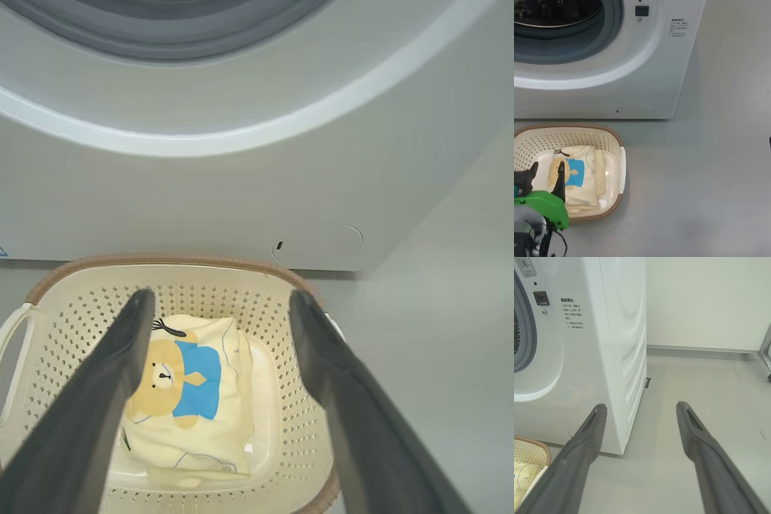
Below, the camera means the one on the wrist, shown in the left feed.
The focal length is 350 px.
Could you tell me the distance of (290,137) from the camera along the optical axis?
302 mm

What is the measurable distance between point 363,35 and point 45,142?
0.27 m

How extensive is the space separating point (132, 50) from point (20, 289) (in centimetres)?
36.7

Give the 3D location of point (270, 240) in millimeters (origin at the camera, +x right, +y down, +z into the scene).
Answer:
(14, -21, 442)

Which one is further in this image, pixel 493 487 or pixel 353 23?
pixel 493 487

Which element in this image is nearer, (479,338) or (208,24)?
(208,24)

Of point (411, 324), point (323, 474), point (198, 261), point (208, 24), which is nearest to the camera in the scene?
point (208, 24)

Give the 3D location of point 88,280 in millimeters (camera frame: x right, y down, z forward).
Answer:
(-177, 25, 351)

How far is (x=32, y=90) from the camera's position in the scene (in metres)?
0.26

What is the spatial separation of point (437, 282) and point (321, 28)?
0.45 m

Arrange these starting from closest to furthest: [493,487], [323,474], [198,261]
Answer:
[323,474], [198,261], [493,487]

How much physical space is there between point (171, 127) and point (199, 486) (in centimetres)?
34.2

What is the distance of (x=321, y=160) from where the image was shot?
327mm

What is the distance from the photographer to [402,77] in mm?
261

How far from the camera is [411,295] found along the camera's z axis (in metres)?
0.55

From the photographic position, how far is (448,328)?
529 millimetres

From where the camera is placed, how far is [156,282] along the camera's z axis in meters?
0.38

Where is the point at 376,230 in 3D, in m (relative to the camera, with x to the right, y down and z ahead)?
(0.139, -0.032, 0.434)

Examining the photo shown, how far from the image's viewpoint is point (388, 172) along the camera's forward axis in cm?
34.7

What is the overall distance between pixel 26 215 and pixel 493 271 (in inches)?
26.68

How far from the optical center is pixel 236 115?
0.977 ft

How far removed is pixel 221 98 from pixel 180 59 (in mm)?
45

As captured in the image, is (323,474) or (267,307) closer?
(323,474)
